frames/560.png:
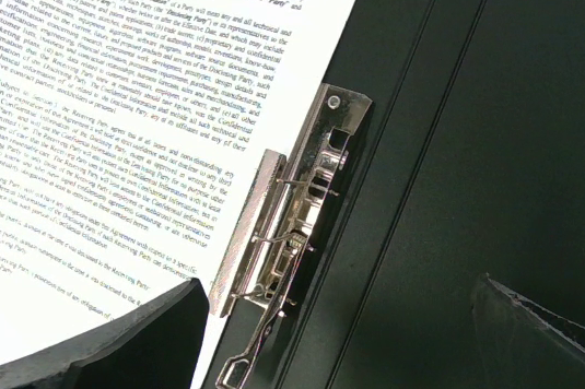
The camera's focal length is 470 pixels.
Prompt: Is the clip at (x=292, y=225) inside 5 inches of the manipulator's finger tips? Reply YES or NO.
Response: YES

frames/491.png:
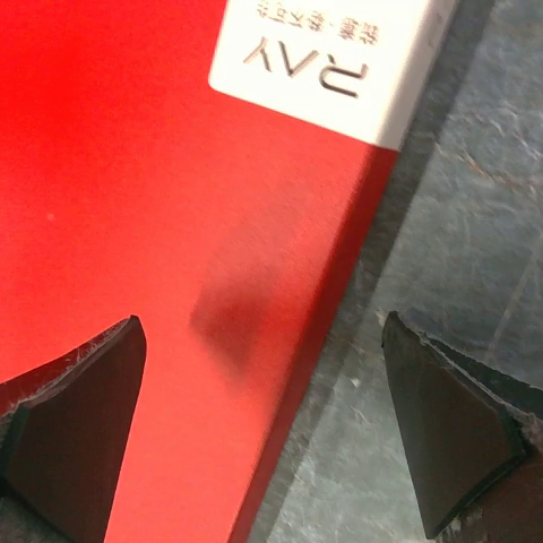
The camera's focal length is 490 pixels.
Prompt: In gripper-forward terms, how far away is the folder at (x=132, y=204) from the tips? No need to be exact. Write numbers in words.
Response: Two inches

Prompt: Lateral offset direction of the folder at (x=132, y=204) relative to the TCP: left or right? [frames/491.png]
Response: Left

